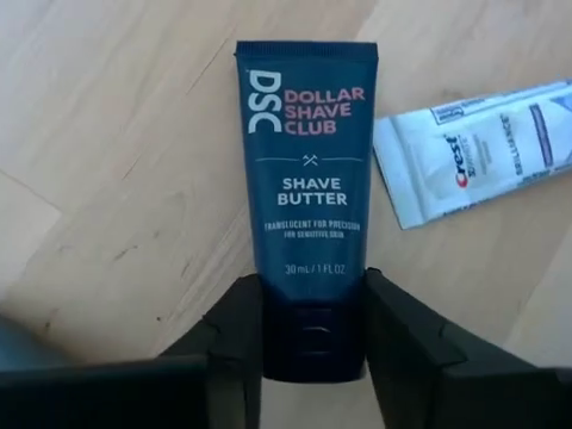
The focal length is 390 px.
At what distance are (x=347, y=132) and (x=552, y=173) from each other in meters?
0.068

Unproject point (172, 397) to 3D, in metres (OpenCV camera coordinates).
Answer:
(-0.011, 0.017, 0.036)

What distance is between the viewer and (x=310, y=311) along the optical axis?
0.308 feet

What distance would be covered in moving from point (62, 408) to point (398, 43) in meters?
0.132

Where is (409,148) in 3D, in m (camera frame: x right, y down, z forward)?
(0.037, -0.020, 0.117)

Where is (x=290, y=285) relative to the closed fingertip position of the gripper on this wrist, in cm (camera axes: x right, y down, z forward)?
(-0.7, -0.3, -1.5)

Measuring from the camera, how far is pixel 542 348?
4.67 inches

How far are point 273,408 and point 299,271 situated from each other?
46 mm

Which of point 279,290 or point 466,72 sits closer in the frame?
point 279,290

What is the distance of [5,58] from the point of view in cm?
11.9

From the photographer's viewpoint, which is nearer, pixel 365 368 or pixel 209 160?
pixel 365 368

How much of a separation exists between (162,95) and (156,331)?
72 mm

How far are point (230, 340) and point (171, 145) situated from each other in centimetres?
7.2

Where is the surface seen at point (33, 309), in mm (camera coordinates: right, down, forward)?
(-74, 28, 111)

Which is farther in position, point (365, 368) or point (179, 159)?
point (179, 159)

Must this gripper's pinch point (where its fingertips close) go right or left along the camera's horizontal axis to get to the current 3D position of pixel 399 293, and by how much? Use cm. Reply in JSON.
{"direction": "right", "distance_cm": 1.9}

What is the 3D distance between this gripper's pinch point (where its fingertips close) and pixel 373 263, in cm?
2.2

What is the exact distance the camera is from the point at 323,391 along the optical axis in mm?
113

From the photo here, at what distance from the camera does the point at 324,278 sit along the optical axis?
0.312 feet

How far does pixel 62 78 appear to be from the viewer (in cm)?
11.9

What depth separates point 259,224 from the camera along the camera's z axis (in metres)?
0.099

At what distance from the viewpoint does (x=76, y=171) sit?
0.381 feet

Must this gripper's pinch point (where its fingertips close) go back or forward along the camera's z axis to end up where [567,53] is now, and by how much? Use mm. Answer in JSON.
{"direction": "forward", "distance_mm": 21}

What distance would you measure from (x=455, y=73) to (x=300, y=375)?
106 mm

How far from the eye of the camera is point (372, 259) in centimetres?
11.9
